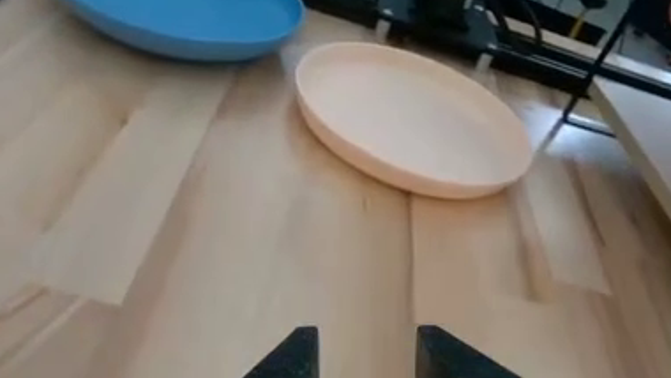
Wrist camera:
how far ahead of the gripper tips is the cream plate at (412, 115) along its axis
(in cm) Approx. 36.4 centimetres.
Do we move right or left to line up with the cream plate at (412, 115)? Right.
